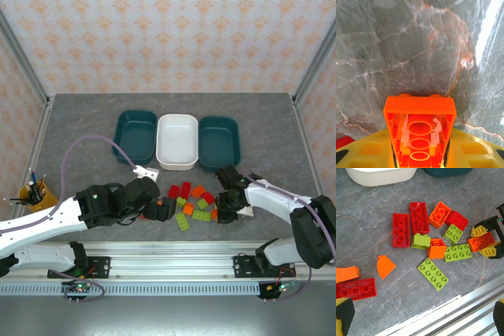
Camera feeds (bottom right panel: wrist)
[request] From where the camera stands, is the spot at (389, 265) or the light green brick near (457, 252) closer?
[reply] the spot at (389, 265)
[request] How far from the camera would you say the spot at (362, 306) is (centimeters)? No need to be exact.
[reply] about 25 cm
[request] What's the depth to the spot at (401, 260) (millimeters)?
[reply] about 287 mm
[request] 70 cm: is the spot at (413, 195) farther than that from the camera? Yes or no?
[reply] no
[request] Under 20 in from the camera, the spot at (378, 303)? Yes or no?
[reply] yes
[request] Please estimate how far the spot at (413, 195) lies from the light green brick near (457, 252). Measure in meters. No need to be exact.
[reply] about 0.16 m
